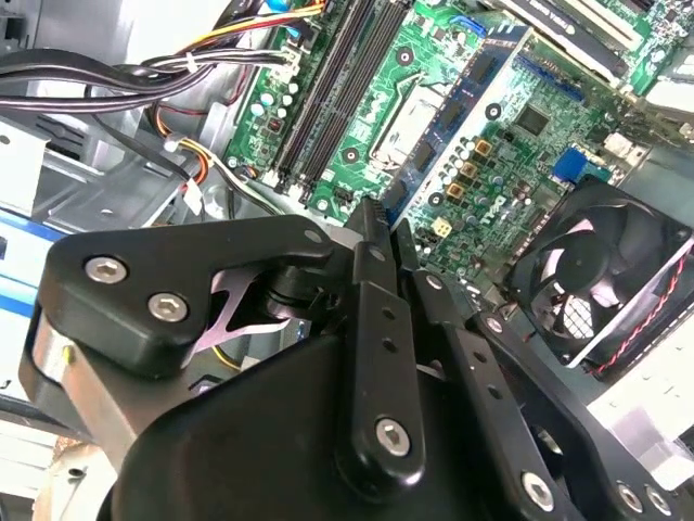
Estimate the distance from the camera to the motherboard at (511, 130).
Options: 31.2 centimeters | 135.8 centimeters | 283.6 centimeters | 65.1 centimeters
31.2 centimeters
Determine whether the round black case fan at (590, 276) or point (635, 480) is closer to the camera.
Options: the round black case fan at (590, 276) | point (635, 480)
point (635, 480)
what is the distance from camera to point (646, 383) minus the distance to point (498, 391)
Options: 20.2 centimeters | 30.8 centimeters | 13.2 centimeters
13.2 centimeters
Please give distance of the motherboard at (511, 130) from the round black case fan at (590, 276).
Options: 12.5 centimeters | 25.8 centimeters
12.5 centimeters
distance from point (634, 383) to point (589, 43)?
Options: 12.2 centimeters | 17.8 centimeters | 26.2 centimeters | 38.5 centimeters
17.8 centimeters
